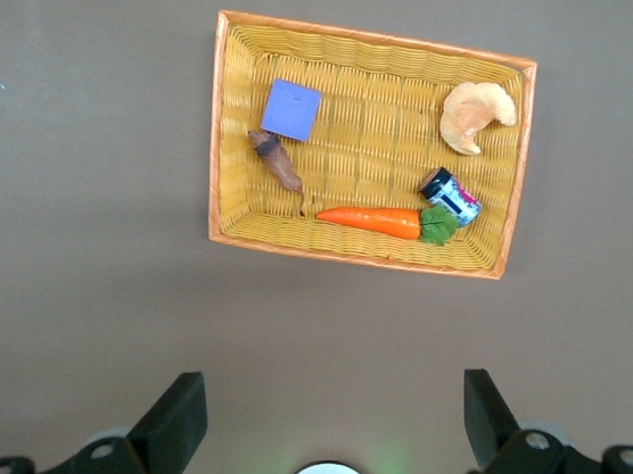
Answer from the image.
For my lab report, what is the width of the yellow tray? In m, please. A rough figure will do. Tell me briefly. Answer: Probably around 0.40 meters.
What distance is the yellow tray from the camera at? In m, please. A rough figure will do. Tell me briefly. Answer: It's roughly 0.61 meters from the lens.
